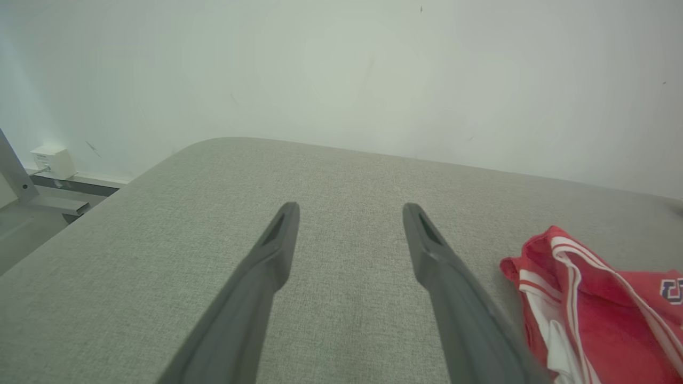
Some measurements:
* **farther object (point (360, 170) | the jersey at (597, 298)):** point (360, 170)
* **distance camera to point (303, 47) (centimetres):** 56.1
* **nearer of point (365, 210) and point (144, 352):** point (144, 352)
